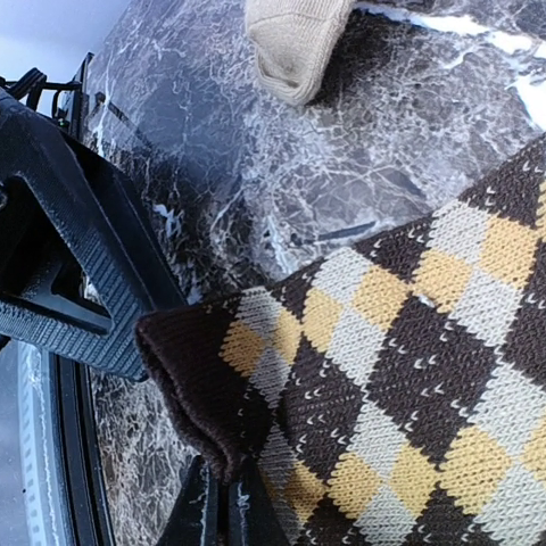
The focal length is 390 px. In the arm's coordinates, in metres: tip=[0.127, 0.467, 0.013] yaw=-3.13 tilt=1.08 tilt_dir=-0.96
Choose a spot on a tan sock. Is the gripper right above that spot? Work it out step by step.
Tan sock: at (295, 34)
Where the gripper would land: (230, 470)
Offset right in the picture ≈ 0.046 m
Offset up in the picture ≈ 0.106 m
Picture right, in the arm's axes = (cos(yaw), sin(yaw)) = (cos(-3.13), sin(-3.13)) = (-1.000, -0.012)
Picture up, in the arm's axes = (-sin(yaw), cos(yaw)) = (0.012, -1.000)
Move = offset right × picture right + offset up × picture up = 0.046 × (-1.000, -0.012) + 0.106 × (0.012, -1.000) = (-0.045, -0.107) m
New position = tip + move = (0.127, 0.467) + (-0.045, -0.107) = (0.082, 0.360) m
Length of the move = √((-0.045)² + (-0.107)²) = 0.116 m
Lined up (within 0.02 m)? 0.116 ≥ 0.02, so no
